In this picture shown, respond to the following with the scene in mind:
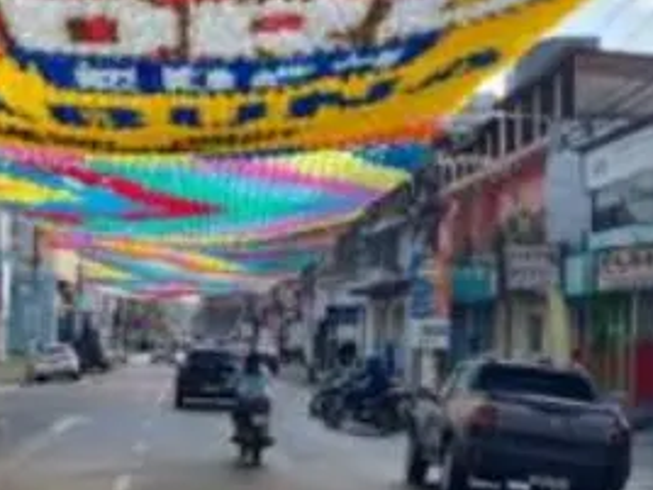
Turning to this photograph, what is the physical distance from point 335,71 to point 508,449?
476 centimetres

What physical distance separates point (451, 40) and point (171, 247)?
43.3m

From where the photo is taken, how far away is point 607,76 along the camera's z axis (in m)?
47.6

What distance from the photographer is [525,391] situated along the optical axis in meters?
20.1

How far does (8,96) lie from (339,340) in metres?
59.1

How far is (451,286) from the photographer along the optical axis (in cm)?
5907

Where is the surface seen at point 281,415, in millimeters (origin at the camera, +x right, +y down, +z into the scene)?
(-1133, 4289, 43989)

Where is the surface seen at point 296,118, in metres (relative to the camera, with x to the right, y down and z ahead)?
(-0.42, -1.71, 23.74)

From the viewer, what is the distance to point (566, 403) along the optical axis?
19.6 meters

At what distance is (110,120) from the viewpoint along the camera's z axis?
77.8 feet

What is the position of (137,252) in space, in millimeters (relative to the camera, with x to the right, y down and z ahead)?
(-7370, 273, 68080)

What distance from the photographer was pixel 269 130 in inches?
974

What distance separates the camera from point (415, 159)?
37742 millimetres

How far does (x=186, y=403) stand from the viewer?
44.1 m

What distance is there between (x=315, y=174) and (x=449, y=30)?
18.4 m

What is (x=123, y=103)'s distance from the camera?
73.2 ft
